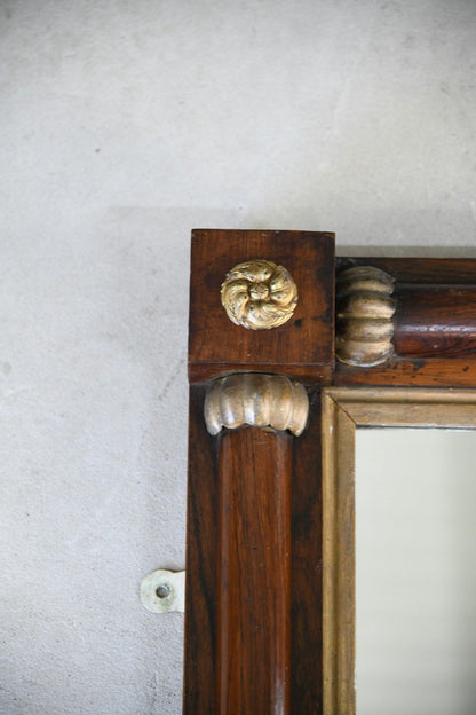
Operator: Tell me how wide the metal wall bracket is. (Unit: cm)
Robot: 2.7 centimeters
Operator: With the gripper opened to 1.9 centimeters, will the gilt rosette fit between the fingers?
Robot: no
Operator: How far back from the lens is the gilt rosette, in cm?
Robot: 51.1 centimeters
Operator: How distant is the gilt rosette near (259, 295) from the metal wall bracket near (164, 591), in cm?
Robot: 19.7 centimeters
